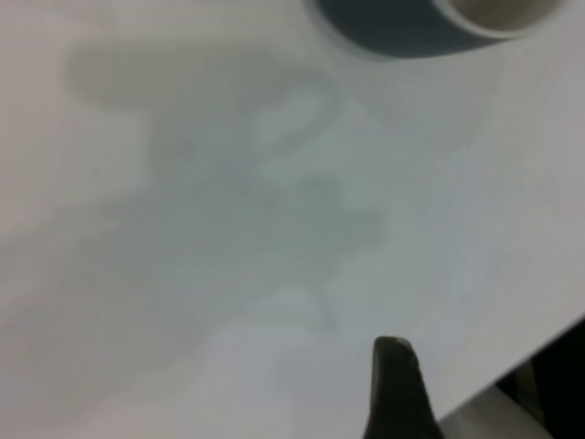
> Pixel (515, 337) or pixel (228, 249): which one is farther away from the camera?
Pixel (515, 337)
> Pixel (379, 396) or pixel (337, 296): which one is farther away from the camera?
Pixel (337, 296)
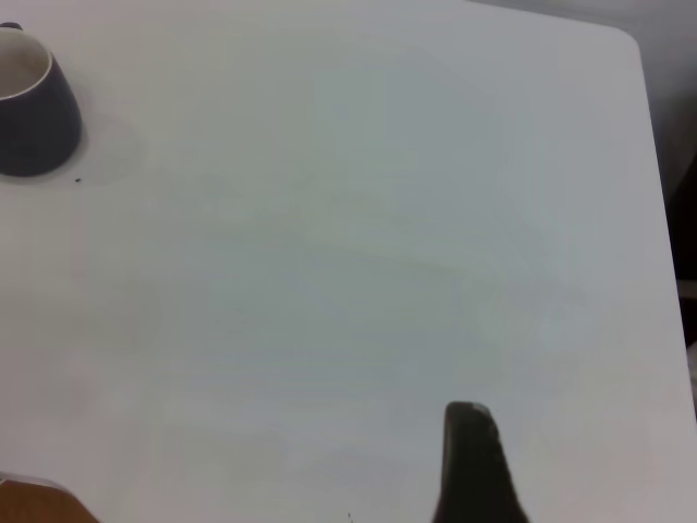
> Pixel (442, 385) or pixel (614, 41): which one is farther away from the camera?
Pixel (614, 41)
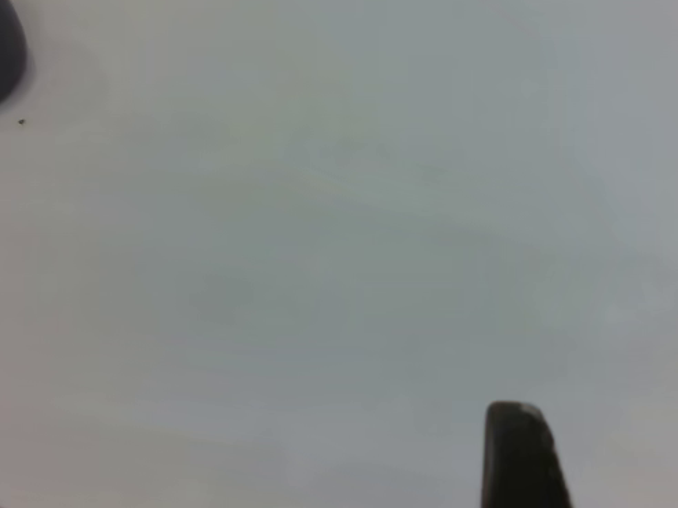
> Pixel (429, 494) or pixel (48, 55): which one is farther away from the camera?
Pixel (48, 55)
